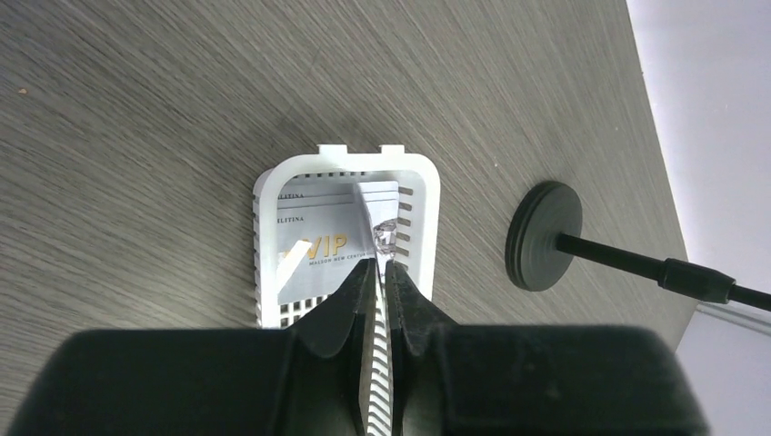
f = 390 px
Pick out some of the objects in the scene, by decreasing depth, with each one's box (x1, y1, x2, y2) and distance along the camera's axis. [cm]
black round stand: [505, 182, 771, 311]; 35.9 cm
gray VIP card: [277, 191, 399, 210]; 23.3 cm
white plastic basket: [253, 144, 440, 328]; 22.4 cm
gray VIP card: [277, 200, 398, 304]; 22.3 cm
gray VIP card: [278, 181, 398, 202]; 20.6 cm

